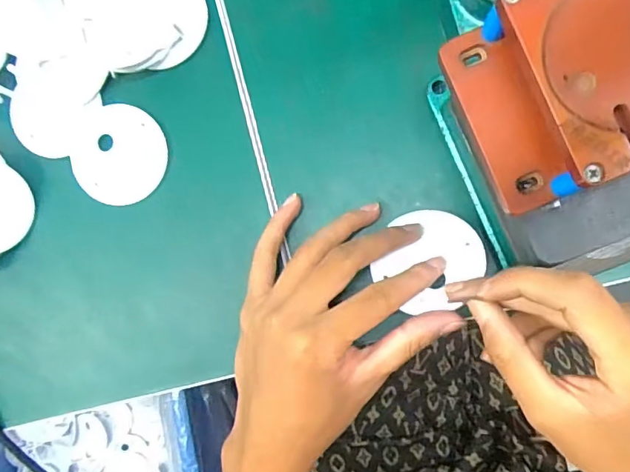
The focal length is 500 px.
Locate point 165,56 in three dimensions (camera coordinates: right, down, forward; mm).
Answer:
(-93, -112, 315)

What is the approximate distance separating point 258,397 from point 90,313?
13.4 cm

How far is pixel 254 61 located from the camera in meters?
0.32

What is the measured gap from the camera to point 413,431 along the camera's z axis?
1.352ft

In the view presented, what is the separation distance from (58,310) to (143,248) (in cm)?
7.1

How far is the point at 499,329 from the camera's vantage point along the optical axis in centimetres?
23.7

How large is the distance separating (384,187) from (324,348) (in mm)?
115

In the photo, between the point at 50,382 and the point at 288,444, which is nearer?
the point at 288,444

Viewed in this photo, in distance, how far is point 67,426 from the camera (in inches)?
28.93

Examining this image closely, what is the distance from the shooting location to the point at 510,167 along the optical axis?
231 mm

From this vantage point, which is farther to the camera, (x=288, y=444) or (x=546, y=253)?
(x=288, y=444)

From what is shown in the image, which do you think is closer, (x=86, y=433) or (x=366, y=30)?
(x=366, y=30)

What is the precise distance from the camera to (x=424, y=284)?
0.27 m

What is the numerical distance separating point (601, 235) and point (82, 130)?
304mm

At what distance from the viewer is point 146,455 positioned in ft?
2.43

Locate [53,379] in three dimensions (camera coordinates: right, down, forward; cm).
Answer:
(-17.5, 9.7, 33.4)

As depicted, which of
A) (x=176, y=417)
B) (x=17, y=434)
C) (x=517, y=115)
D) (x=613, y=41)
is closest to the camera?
(x=613, y=41)

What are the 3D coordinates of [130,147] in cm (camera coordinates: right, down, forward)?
(-11.9, -5.7, 32.4)

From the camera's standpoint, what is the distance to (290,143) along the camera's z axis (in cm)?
31.6

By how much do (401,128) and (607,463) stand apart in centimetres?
20.5

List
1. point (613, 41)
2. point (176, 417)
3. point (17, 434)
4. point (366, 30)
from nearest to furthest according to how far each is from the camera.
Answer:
point (613, 41)
point (366, 30)
point (176, 417)
point (17, 434)

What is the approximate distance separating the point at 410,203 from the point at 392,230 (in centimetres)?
3.6

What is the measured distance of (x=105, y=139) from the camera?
32.4 cm
